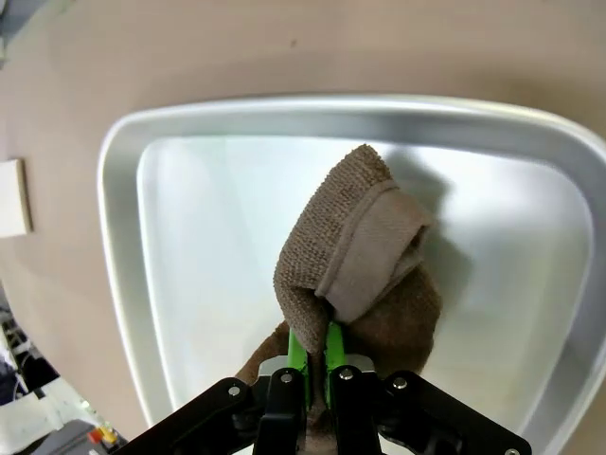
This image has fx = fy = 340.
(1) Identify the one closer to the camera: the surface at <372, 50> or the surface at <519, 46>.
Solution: The surface at <519, 46> is nearer the lens.
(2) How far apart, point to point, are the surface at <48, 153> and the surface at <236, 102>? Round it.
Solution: I'd say 12 inches.
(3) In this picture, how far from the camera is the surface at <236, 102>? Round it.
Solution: About 6 inches from the camera.
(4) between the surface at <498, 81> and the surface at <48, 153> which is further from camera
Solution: The more distant is the surface at <48, 153>.
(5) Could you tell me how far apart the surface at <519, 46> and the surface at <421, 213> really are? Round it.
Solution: My estimate is 3 inches.
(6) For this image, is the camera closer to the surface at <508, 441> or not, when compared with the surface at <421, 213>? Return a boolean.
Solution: True
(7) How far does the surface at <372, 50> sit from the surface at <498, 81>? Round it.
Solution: 2 inches or so.
